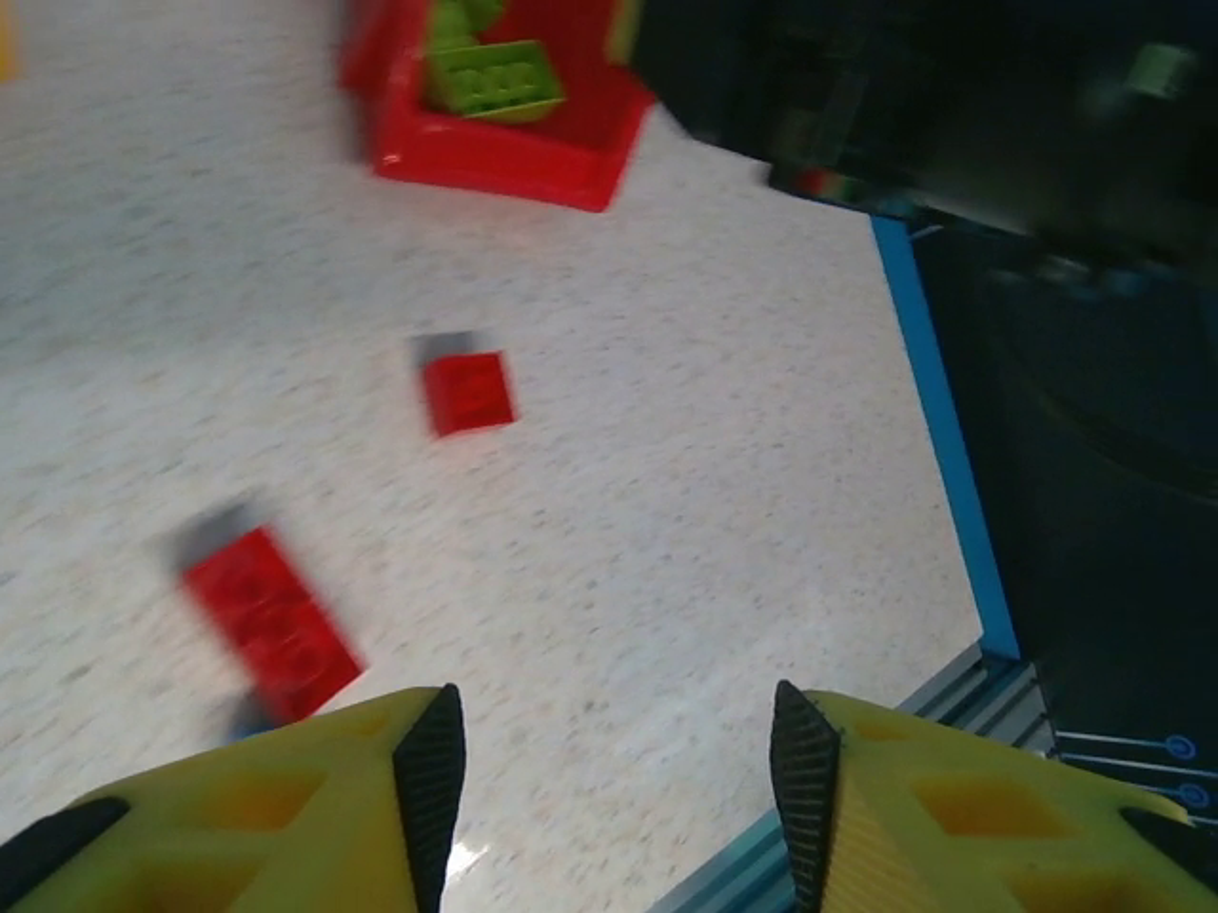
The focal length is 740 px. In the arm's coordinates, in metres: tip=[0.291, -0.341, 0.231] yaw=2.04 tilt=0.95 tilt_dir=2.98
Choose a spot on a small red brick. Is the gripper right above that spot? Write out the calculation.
Small red brick: pixel (467, 390)
Going straight down, the gripper lands at: (243, 669)
Offset right in the picture: about 0.074 m
Offset up in the picture: about 0.112 m
Picture right, in the arm's axes = (cos(yaw), sin(yaw)) = (cos(2.04), sin(2.04)) = (-0.452, 0.892)
Picture up, in the arm's axes = (-sin(yaw), cos(yaw)) = (-0.892, -0.452)
Move = offset right * picture right + offset up * picture up = 0.074 * (-0.452, 0.892) + 0.112 * (-0.892, -0.452) = (-0.133, 0.015) m
Target = tip + move = (0.291, -0.341) + (-0.133, 0.015) = (0.158, -0.326) m
Distance to move = sqrt((-0.133)^2 + 0.015^2) = 0.134 m
Lined up (within 0.02 m)? 0.134 >= 0.02, so no
